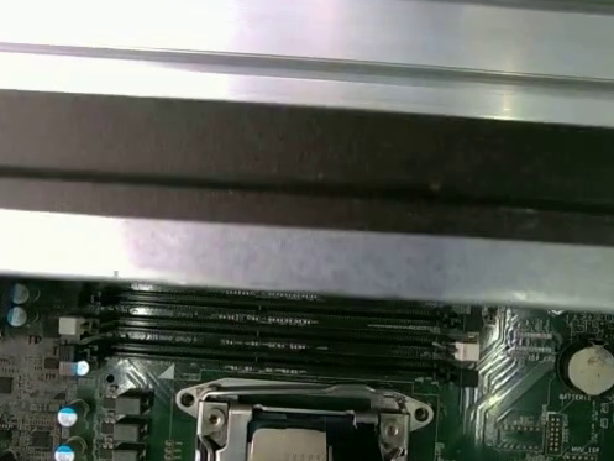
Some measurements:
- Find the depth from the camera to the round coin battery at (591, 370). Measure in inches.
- I'd estimate 7.3 in.
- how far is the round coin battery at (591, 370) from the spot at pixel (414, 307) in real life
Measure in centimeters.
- approx 7.4 cm
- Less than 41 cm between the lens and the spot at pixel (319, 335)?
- Yes.
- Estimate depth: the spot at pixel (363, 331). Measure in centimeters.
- Its depth is about 19.3 cm.
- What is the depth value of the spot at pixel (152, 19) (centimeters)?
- Approximately 23.1 cm.
